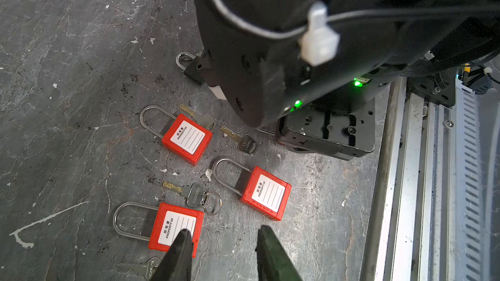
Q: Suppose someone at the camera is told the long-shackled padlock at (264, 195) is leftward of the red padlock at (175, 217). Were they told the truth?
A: no
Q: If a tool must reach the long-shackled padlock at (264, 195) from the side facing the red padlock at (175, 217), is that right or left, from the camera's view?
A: left
